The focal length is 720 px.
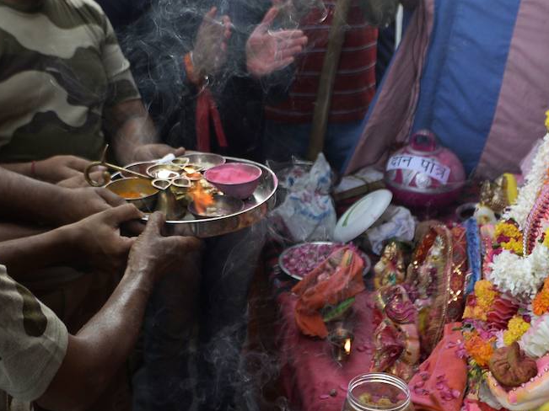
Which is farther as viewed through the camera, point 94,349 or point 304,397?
point 304,397

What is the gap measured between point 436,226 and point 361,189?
107cm

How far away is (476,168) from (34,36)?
3176 mm

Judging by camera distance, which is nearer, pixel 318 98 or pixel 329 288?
pixel 329 288

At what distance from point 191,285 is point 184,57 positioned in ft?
4.45

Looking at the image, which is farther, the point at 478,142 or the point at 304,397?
the point at 478,142

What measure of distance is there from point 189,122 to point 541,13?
2278 mm

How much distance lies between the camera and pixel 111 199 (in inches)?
104

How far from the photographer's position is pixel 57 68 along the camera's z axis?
3168 mm

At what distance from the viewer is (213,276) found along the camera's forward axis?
172 inches

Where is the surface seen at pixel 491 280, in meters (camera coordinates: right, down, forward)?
(0.95, 0.33, 3.33)

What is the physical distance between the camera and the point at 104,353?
2005 mm

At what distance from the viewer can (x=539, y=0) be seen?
456 cm

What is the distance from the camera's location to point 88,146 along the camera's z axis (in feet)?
10.9

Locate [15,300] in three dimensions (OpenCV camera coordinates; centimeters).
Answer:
(-63, 23, 172)

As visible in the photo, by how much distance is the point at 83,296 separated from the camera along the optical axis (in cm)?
333

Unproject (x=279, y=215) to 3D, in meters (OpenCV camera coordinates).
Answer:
(0.02, 0.06, 4.50)

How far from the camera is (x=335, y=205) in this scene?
5023 mm

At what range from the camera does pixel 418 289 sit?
384 cm

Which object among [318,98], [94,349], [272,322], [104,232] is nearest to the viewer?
[94,349]

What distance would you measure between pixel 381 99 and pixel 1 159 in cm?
286

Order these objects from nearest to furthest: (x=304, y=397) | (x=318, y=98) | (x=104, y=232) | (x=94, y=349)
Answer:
(x=94, y=349), (x=104, y=232), (x=304, y=397), (x=318, y=98)

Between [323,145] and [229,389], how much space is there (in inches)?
73.1
